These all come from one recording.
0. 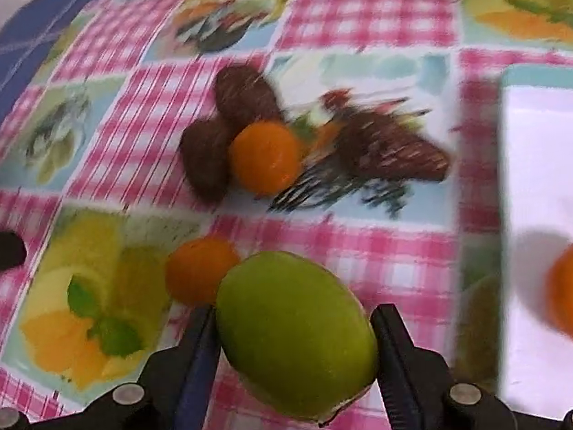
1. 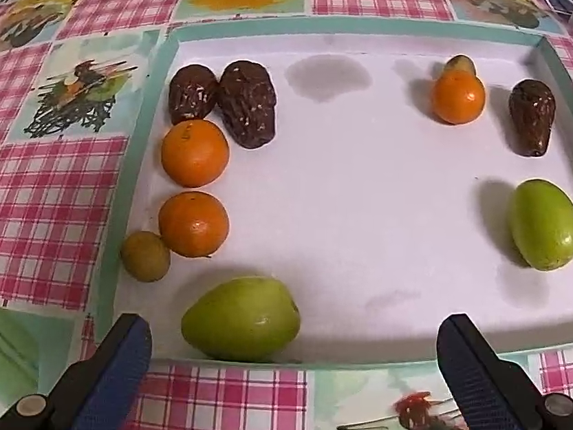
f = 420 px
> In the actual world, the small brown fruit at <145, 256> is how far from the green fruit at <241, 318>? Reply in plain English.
Roughly 65 mm.
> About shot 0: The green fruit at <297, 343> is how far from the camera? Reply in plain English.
94 mm from the camera.
